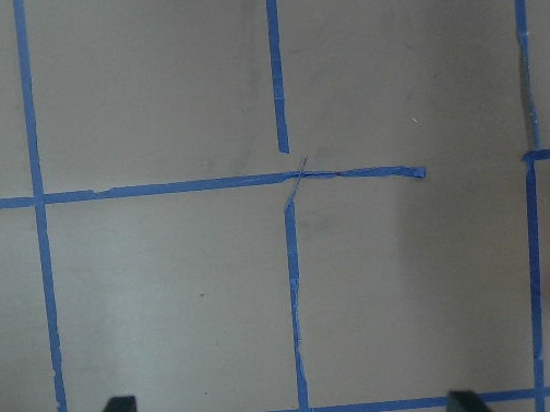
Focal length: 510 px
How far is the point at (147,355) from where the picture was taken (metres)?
0.499m

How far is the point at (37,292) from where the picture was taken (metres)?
0.491m

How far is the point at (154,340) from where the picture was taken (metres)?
0.498m

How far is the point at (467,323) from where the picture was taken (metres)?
0.512m

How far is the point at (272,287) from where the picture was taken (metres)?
0.501m

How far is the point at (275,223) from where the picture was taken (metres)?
0.499m

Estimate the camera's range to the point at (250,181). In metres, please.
0.496m

